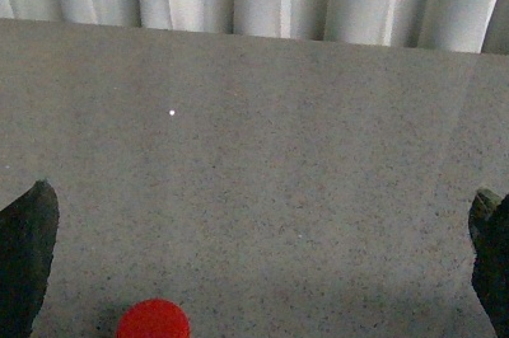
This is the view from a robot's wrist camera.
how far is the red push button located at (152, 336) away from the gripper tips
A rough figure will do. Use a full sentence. The distance separating the red push button located at (152, 336) from the fingertips is 0.19 m.
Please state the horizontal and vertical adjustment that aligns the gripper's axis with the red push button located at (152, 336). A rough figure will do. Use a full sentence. The alignment correction needed for the red push button located at (152, 336) in the gripper's frame is 0.04 m left and 0.16 m down.
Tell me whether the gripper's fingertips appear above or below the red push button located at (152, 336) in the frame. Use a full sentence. The gripper's fingertips appear above the red push button located at (152, 336) in the frame.
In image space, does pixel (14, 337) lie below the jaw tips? Yes.
